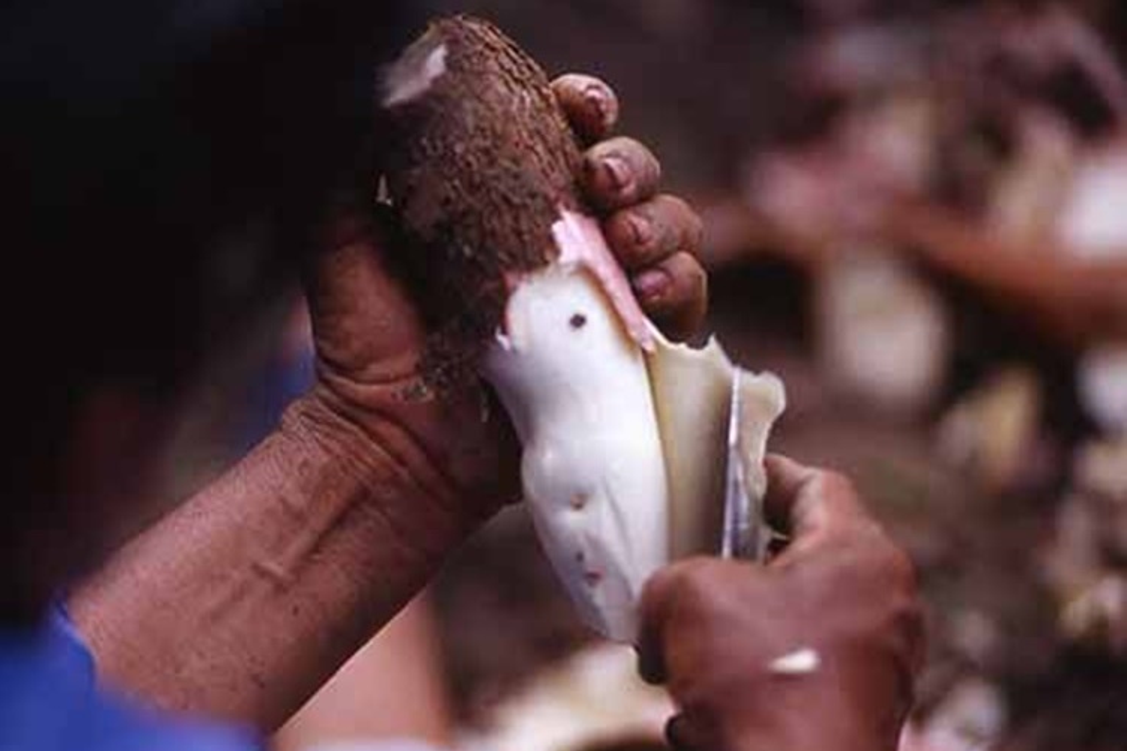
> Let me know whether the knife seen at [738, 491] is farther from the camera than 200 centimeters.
No.
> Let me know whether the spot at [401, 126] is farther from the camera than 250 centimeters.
No.
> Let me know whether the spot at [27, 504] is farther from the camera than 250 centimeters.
No.
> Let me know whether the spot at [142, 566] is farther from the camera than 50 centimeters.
Yes.
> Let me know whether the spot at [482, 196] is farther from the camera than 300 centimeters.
No.
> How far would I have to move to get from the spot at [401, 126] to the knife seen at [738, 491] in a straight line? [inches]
~6.0 inches
